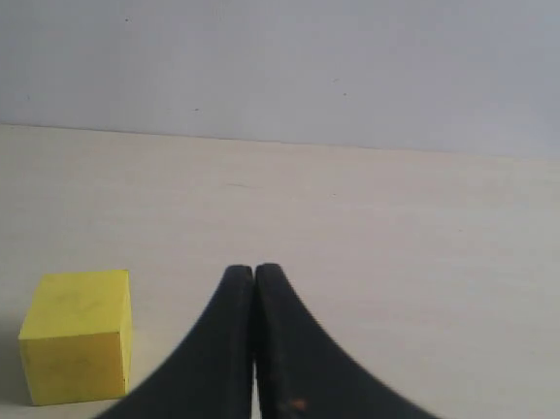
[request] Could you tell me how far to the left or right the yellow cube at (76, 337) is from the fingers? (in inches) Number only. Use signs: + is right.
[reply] -3.9
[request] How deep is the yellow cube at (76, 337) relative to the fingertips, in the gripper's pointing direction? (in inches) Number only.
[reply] 5.0
